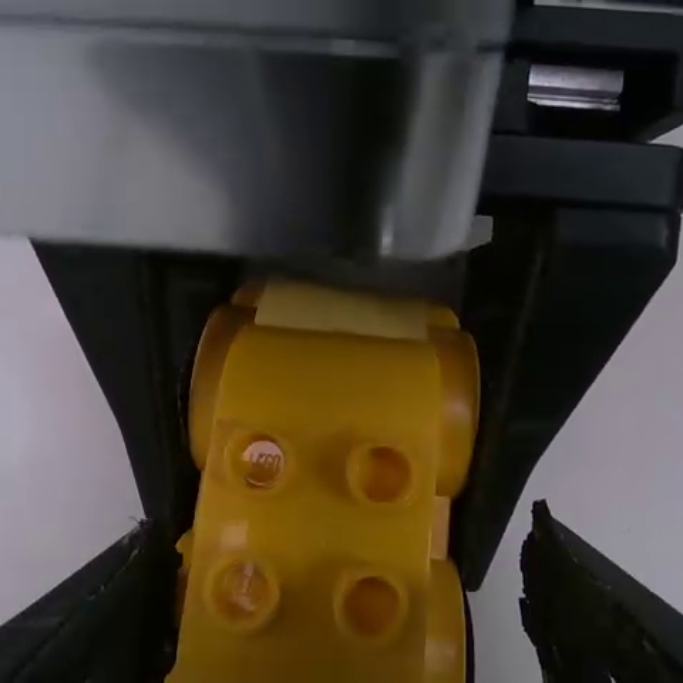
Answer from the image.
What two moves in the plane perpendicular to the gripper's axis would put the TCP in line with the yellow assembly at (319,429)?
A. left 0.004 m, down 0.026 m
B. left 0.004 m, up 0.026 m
B
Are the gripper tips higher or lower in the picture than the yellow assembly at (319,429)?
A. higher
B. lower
B
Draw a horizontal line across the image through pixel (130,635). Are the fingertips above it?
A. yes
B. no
A
